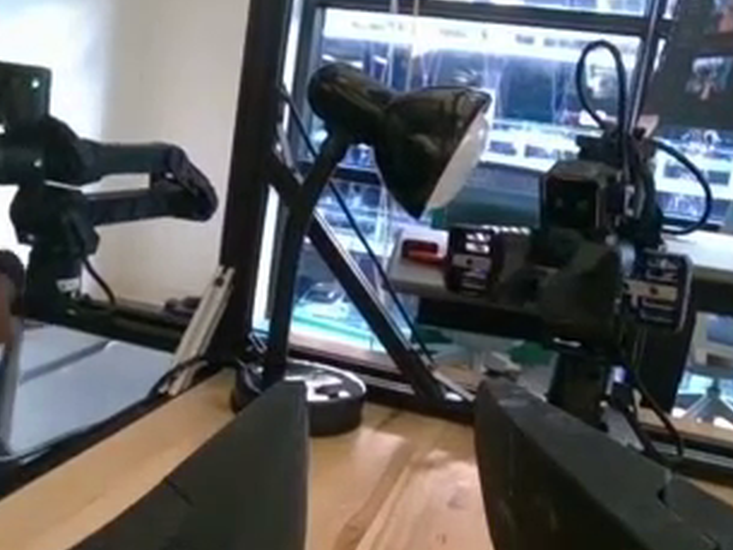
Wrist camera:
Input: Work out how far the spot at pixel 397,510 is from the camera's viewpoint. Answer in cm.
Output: Approximately 57.5 cm.
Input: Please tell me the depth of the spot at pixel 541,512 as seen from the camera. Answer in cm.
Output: Somewhere near 8.1 cm.
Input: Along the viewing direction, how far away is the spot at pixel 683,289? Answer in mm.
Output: Roughly 574 mm.
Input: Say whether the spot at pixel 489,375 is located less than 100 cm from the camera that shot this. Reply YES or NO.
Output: YES
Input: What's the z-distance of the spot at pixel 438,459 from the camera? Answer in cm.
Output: 67.3 cm, roughly.
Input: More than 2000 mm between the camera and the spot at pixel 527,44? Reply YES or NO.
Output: YES
